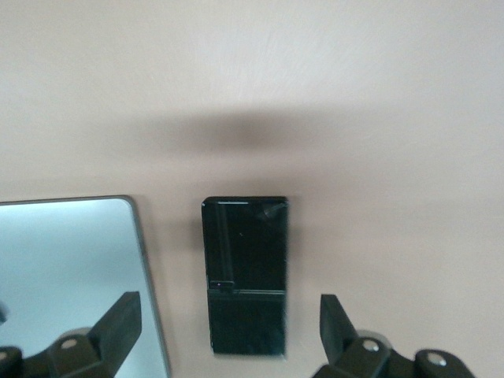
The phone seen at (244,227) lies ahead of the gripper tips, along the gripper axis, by 9.6 cm.
